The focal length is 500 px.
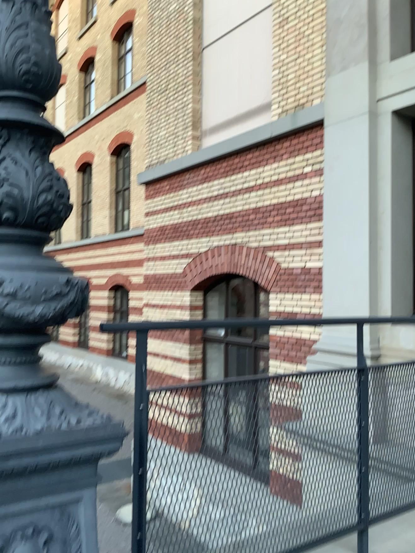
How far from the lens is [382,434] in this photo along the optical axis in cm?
232

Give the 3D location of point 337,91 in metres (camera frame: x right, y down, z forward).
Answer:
(1.26, -1.80, 4.84)

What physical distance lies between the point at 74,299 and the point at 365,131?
406cm

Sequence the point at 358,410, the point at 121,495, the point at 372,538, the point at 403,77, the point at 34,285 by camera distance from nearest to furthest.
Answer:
the point at 34,285
the point at 121,495
the point at 358,410
the point at 372,538
the point at 403,77

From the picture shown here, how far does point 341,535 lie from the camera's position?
2.17m

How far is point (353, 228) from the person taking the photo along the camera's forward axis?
4681 mm

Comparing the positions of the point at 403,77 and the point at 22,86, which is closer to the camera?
the point at 22,86

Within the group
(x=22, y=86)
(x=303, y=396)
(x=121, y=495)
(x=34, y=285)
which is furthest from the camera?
(x=303, y=396)

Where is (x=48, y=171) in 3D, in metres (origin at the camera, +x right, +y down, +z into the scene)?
(-0.42, -0.28, 1.33)

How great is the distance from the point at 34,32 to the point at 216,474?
148 cm

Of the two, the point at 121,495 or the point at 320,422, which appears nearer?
the point at 121,495

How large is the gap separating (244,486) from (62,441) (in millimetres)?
844

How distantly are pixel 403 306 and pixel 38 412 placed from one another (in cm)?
414

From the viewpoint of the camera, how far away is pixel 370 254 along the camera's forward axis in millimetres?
4596

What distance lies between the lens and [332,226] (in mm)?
4837

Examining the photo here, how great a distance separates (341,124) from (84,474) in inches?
170

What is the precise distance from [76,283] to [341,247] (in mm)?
3774

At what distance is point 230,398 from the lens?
1.78 meters

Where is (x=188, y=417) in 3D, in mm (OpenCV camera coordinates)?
(-64, 466, 1670)

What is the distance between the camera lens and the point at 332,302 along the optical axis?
15.8 ft

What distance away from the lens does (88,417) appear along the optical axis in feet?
4.25

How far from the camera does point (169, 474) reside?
5.35 feet

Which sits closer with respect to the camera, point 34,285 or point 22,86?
point 34,285
